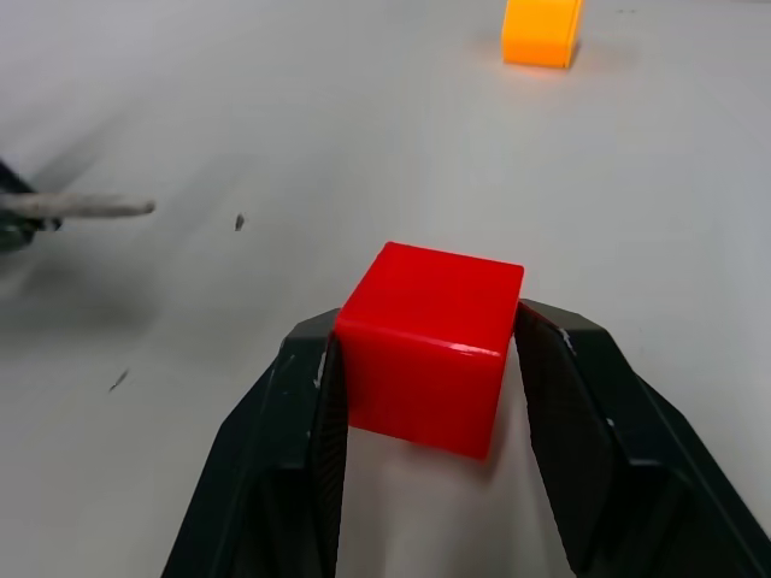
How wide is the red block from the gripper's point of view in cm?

2.9 centimeters

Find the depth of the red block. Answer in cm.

7.8 centimeters

